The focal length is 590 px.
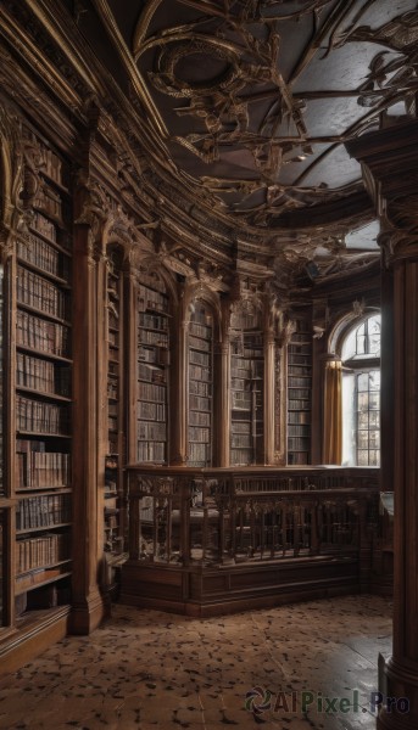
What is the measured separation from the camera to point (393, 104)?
207 inches

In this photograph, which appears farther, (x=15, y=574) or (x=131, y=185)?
(x=131, y=185)

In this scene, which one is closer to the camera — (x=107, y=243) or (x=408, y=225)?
(x=408, y=225)

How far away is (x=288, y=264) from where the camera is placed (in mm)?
9406

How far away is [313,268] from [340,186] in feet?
7.28

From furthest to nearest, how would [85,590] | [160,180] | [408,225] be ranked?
1. [160,180]
2. [85,590]
3. [408,225]

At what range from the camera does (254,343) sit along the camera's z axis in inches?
364

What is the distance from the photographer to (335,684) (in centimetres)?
346

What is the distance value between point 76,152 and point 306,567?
4146 mm

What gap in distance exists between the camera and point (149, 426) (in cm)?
673

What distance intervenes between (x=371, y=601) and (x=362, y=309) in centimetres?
550

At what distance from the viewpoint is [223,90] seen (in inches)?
191

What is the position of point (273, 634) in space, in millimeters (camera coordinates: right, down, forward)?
(481, 2012, 4398)

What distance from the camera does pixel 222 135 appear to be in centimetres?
562

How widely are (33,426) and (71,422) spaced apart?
0.51 metres

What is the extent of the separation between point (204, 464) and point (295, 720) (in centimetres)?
504

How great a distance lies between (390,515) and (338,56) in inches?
135

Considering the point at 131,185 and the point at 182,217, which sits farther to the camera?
the point at 182,217

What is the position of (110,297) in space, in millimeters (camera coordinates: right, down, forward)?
(-976, -669, 5836)

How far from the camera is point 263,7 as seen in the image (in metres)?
3.92

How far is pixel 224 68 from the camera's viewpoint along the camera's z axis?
15.0 feet

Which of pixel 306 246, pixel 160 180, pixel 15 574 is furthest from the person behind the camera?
pixel 306 246

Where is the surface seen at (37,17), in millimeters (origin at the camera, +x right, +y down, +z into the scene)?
(-1047, -2119, 3594)
